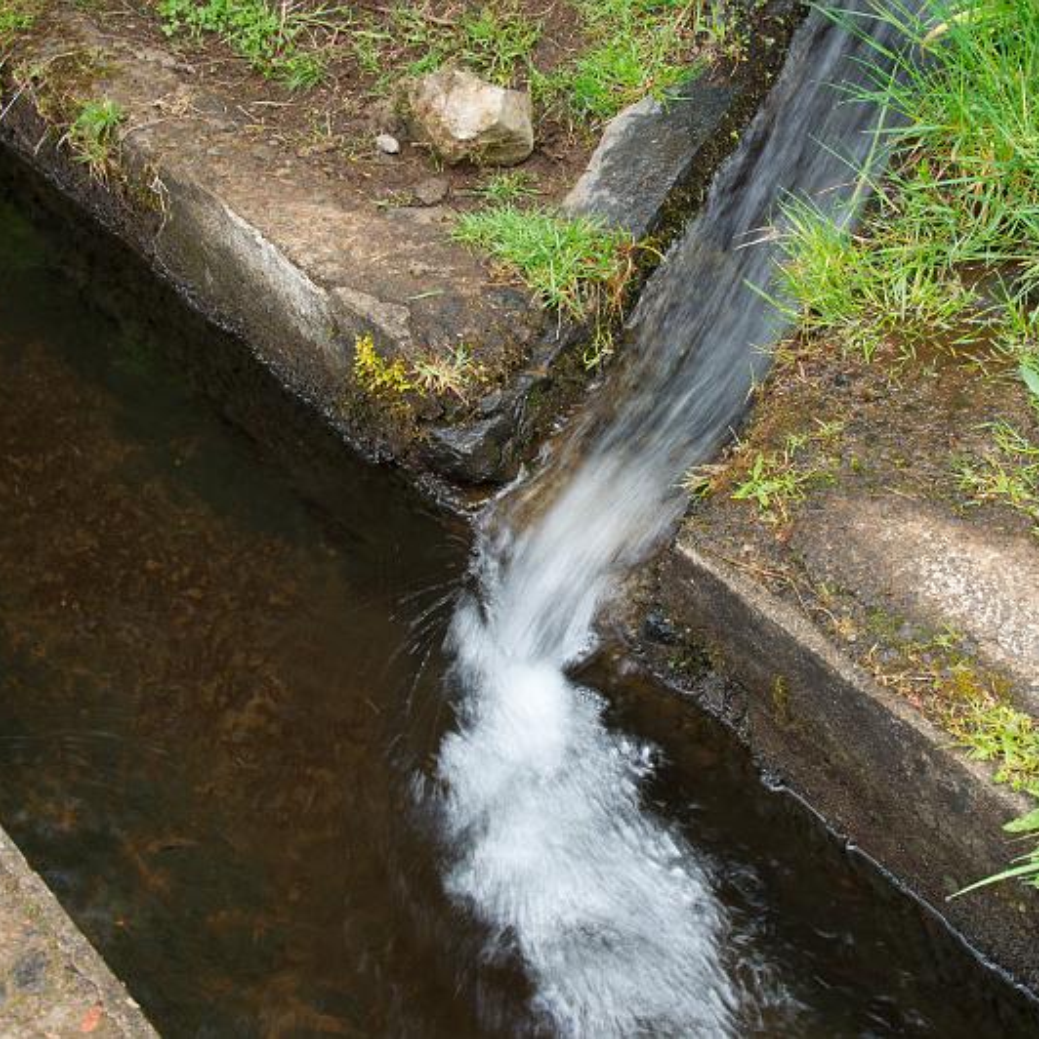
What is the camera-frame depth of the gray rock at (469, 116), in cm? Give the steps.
Edge pixels: (406, 111), (533, 111)
Actual size parallel to the image plane ≈ 35.3 cm
Apparent size = 533 - 406 = 127 px
Focal length ≈ 1440 px
Distance = focal length × actual size / apparent size = 1440 × 35.3 / 127 = 400.3 cm
